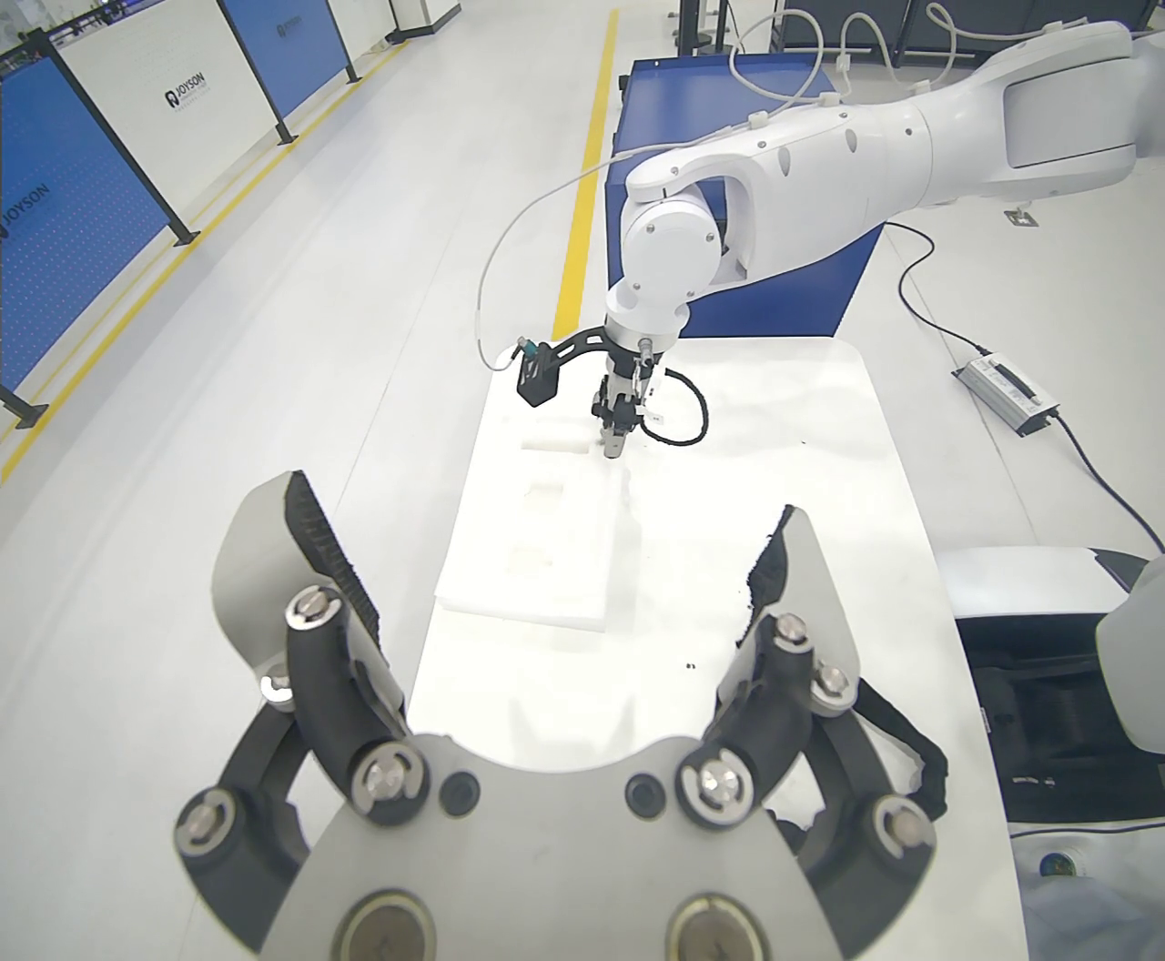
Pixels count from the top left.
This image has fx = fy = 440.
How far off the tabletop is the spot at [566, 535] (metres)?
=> 0.033
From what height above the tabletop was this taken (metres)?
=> 0.514
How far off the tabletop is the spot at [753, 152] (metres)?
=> 0.375
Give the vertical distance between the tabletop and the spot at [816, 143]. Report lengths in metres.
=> 0.378
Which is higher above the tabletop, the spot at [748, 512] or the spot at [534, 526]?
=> spot at [534, 526]
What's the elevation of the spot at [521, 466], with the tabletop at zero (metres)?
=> 0.032
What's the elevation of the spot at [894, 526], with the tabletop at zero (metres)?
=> 0.000
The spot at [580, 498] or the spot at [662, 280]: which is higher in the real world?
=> spot at [662, 280]
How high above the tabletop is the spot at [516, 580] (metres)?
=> 0.031
